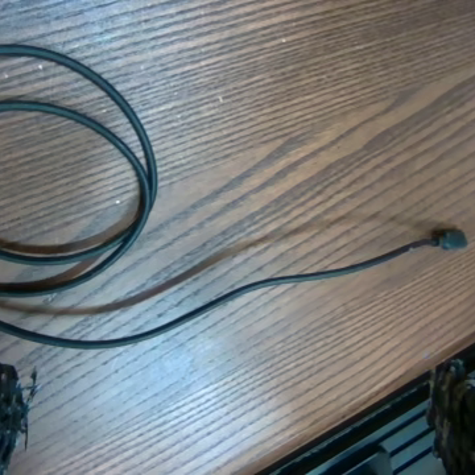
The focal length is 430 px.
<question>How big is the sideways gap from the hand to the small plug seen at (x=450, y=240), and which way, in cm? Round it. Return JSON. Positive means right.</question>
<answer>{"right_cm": 14}</answer>
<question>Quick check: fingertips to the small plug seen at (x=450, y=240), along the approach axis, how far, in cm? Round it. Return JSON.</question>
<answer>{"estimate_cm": 18}</answer>
